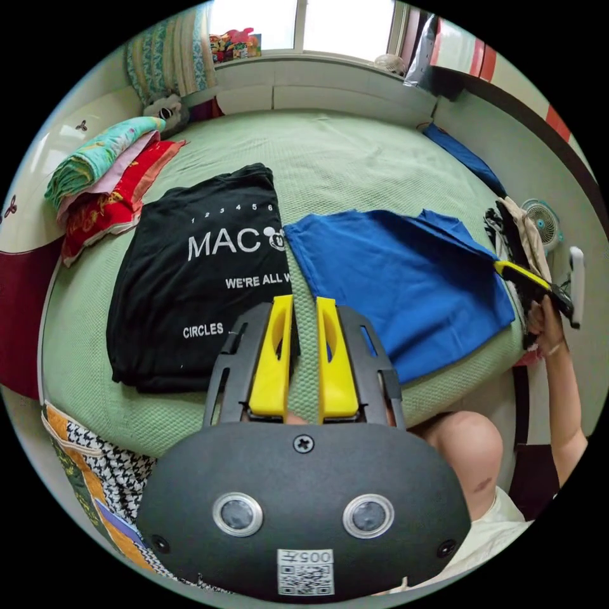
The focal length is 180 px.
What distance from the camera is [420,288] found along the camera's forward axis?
0.994ft

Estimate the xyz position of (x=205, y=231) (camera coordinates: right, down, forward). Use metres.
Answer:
(-0.173, -0.131, 0.256)

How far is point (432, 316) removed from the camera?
0.929ft

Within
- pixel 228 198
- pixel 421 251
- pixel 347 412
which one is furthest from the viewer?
pixel 421 251

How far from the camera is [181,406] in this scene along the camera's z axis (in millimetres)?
219

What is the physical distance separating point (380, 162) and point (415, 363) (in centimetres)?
66.2

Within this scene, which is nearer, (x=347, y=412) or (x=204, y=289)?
(x=347, y=412)

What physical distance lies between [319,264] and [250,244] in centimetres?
12.0

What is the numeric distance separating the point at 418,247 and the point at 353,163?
1.217ft

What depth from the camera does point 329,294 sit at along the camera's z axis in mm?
285

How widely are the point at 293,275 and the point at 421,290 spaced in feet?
0.800

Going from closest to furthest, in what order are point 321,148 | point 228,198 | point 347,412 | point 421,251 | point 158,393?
1. point 347,412
2. point 158,393
3. point 228,198
4. point 421,251
5. point 321,148

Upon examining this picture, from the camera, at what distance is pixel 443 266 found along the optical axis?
0.317m

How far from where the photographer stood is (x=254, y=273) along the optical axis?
0.264 m

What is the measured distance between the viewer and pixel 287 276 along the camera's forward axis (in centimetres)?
28.1

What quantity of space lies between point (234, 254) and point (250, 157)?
47.6 cm

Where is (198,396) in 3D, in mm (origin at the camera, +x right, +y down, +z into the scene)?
(-170, 136, 229)

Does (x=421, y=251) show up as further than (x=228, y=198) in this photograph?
Yes

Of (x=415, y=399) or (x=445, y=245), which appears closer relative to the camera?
(x=415, y=399)

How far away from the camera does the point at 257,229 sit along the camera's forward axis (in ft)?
0.921

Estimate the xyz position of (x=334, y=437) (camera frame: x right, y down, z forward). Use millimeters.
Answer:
(9, 42, 49)

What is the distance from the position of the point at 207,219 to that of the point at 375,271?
12.52 inches

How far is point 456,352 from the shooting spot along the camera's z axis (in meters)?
0.261
